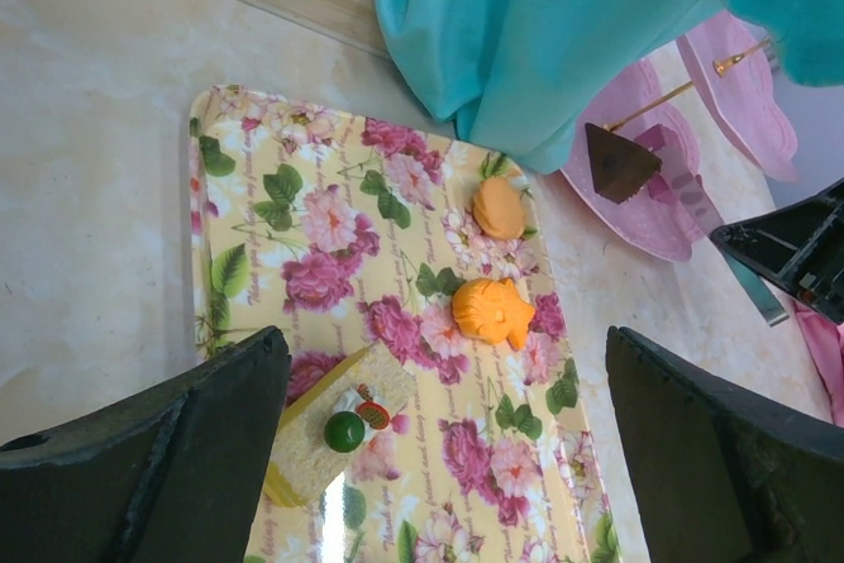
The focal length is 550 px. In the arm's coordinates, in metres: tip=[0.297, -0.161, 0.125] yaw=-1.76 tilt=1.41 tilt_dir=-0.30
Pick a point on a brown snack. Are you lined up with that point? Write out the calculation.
Brown snack: pixel (497, 204)
Where the gripper would land if it went straight down: (325, 399)
Offset right in the image ≈ 0.103 m
Offset up in the image ≈ 0.141 m
Image right, in the arm's axes = (cos(yaw), sin(yaw)) = (cos(-1.76), sin(-1.76)) = (-0.188, -0.982)
Image up, in the arm's axes = (-sin(yaw), cos(yaw)) = (0.982, -0.188)
Move = offset right * image right + offset up * image up = 0.103 * (-0.188, -0.982) + 0.141 * (0.982, -0.188) = (0.119, -0.128) m
New position = tip + move = (0.297, -0.161) + (0.119, -0.128) = (0.416, -0.289) m
Distance to move = sqrt(0.119^2 + (-0.128)^2) = 0.175 m
Lined up (within 0.02 m)? 0.175 >= 0.02, so no
